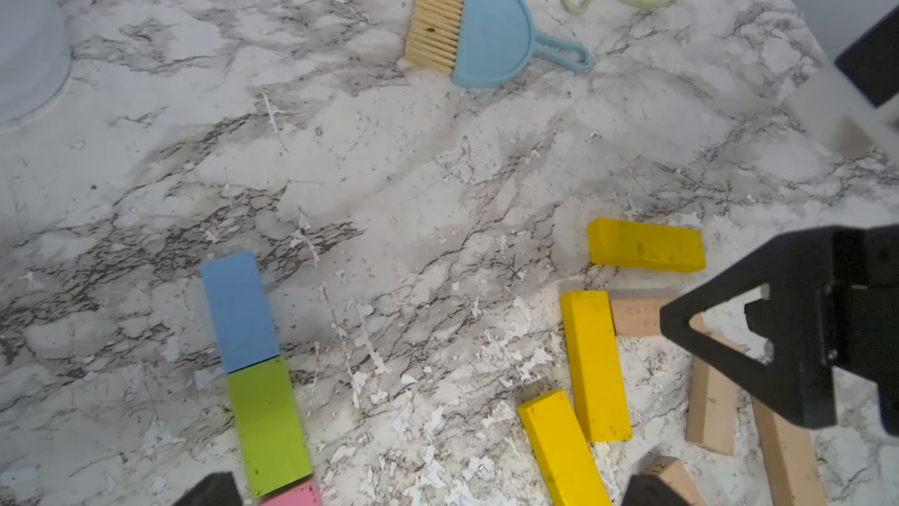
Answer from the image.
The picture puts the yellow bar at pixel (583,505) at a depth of 9.3 in.
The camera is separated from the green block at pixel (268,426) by 8.3 in.
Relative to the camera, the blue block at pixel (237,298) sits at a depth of 8.8 in.
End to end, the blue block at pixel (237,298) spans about 2.3 in.
